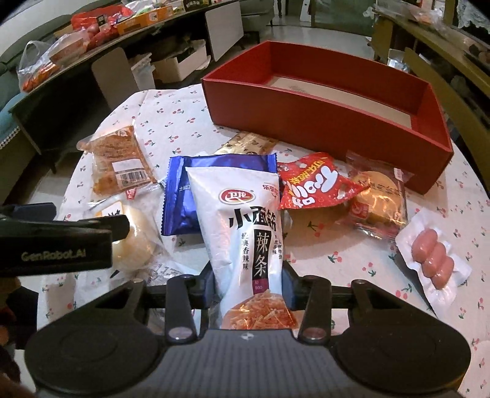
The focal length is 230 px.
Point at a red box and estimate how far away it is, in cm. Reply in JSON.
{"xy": [412, 134], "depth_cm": 15.9}
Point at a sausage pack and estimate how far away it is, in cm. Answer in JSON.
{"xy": [424, 248], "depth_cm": 15.3}
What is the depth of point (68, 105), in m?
0.43
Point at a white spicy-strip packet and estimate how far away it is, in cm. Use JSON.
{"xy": [237, 202], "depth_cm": 12.9}
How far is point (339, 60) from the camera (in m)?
0.28
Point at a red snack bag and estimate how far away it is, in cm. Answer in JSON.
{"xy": [312, 180], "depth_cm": 19.6}
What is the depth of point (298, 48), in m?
0.30
